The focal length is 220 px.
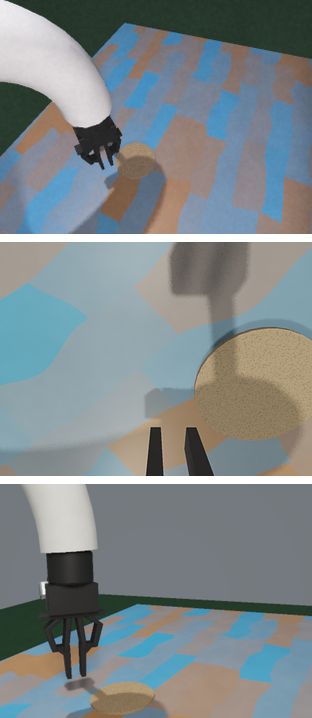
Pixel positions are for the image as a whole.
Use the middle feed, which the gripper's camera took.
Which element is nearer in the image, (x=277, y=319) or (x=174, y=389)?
(x=277, y=319)

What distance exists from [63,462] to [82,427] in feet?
0.168

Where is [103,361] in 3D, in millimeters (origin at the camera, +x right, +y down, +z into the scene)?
(-40, 2, 171)

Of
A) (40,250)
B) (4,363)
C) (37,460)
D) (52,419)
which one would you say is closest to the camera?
(40,250)

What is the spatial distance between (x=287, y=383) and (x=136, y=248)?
0.467 feet

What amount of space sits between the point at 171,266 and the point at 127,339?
0.189ft

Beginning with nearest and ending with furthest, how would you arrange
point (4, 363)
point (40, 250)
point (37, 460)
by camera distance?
point (40, 250) → point (4, 363) → point (37, 460)

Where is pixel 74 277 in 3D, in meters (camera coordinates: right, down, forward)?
(-0.054, -0.054, 0.147)

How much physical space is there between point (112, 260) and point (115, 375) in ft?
0.270

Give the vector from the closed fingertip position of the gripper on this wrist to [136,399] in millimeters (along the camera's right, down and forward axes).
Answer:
(-26, -12, 55)

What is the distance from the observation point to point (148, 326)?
0.158 metres

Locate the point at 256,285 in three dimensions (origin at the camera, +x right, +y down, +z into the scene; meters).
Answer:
(0.064, -0.047, 0.143)

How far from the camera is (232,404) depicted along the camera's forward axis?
0.577ft

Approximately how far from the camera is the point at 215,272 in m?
0.142

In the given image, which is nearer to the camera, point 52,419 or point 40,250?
point 40,250

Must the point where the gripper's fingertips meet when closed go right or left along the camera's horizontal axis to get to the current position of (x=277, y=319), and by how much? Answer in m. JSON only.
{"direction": "right", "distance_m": 0.073}

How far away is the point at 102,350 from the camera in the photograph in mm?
167

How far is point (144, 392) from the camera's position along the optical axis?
7.10 inches

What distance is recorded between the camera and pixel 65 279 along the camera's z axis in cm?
14.7

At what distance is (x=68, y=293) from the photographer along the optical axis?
151 mm

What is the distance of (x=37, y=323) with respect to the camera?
16.1 cm

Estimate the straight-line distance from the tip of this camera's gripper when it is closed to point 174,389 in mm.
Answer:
54

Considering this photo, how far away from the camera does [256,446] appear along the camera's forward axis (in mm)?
197

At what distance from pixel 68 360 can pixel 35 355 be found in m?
0.025

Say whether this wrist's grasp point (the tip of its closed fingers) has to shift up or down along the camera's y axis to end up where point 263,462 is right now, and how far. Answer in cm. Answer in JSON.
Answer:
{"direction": "down", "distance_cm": 4.9}

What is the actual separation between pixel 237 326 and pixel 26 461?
230 millimetres

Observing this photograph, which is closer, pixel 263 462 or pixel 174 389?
pixel 174 389
